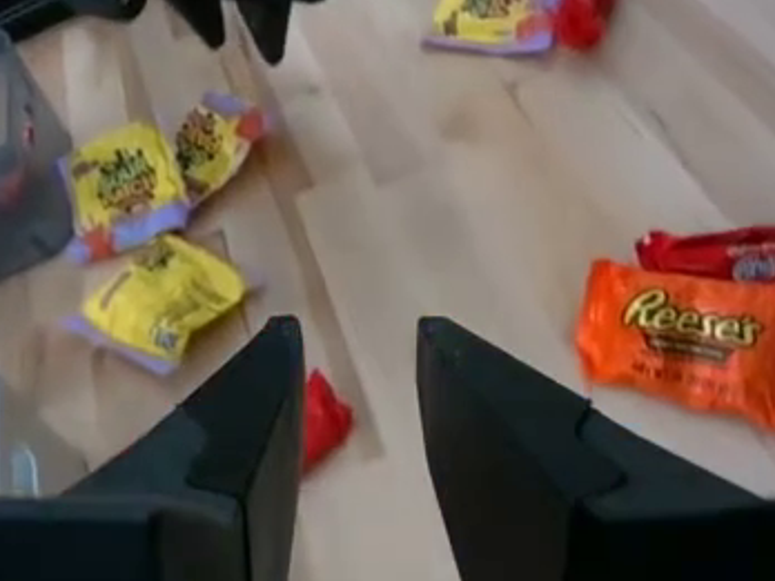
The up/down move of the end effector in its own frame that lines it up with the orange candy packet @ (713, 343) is 0.080 m down.
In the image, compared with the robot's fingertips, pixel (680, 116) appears higher.
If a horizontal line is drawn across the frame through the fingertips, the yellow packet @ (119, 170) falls above it.
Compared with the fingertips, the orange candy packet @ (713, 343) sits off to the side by 0.146 m right.
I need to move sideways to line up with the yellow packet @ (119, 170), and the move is 0.117 m left.
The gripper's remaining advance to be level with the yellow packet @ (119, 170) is 0.321 m.
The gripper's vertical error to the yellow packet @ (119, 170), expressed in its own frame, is 0.064 m down.
